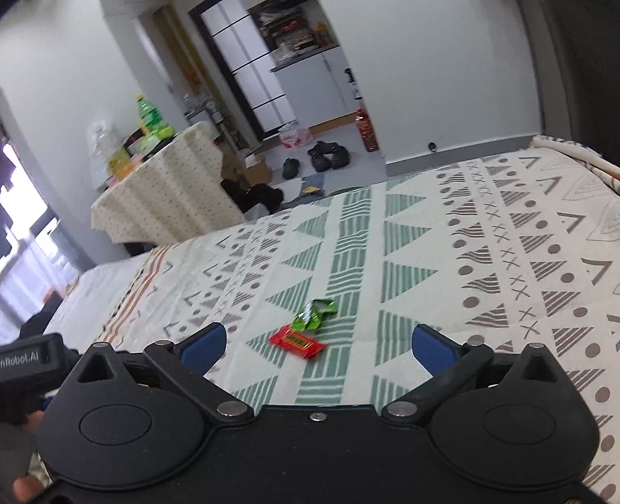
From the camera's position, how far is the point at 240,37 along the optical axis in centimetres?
236.4

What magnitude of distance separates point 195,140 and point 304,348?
2.887 ft

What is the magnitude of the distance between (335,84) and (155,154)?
6.408 ft

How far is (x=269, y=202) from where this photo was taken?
1.630 meters

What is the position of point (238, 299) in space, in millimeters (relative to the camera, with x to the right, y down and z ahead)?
(-130, 73, 459)

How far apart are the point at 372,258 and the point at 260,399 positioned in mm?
236

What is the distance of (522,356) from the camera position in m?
0.070

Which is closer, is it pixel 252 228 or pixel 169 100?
pixel 252 228

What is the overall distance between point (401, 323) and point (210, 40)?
3457 millimetres

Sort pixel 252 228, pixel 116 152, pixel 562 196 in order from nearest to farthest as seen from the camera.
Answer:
1. pixel 562 196
2. pixel 252 228
3. pixel 116 152

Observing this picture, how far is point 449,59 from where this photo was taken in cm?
101.1

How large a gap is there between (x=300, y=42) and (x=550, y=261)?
2778 mm

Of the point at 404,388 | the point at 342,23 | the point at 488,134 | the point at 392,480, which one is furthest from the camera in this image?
the point at 488,134

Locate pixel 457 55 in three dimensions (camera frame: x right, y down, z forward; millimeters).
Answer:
(640, -919, 982)

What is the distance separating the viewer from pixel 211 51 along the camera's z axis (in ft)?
8.111

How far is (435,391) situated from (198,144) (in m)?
1.057

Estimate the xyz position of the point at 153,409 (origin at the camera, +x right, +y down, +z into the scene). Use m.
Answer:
(-0.036, 0.034, 0.050)

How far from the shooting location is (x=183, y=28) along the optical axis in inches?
88.31

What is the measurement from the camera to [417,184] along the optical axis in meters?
0.475

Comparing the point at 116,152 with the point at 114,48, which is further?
the point at 114,48

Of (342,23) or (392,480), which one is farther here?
(342,23)

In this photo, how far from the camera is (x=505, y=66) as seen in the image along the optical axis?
3.041 feet

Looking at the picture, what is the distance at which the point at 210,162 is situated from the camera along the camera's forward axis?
965mm
